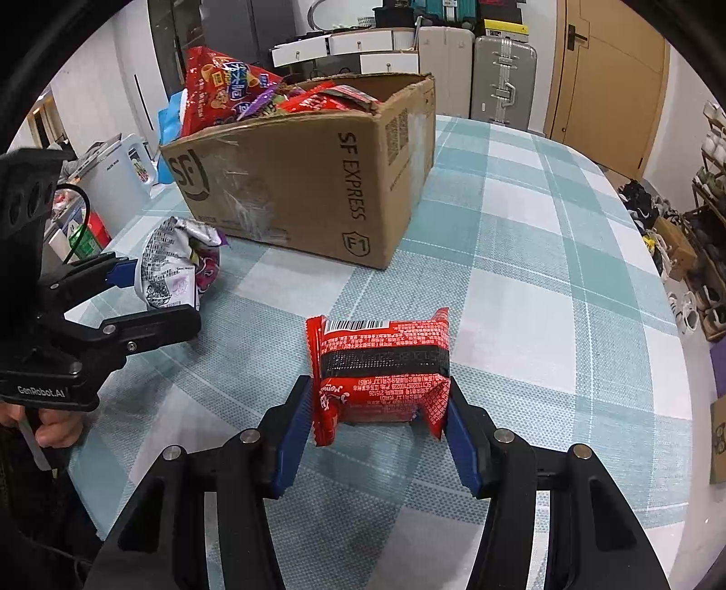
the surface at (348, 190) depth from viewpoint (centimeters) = 14.4
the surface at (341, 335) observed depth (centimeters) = 11.4
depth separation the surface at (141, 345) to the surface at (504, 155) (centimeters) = 21.5
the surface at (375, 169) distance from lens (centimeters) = 12.7
